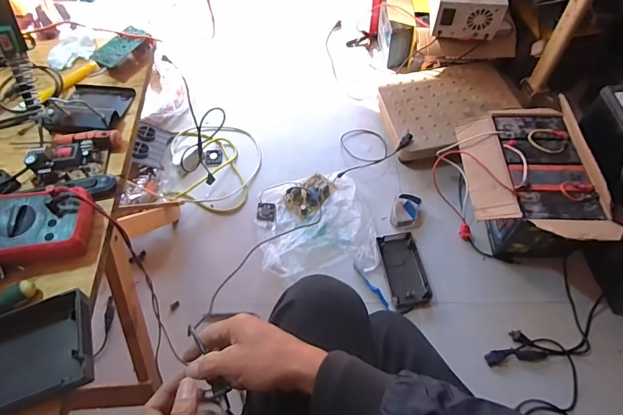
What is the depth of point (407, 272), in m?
1.004
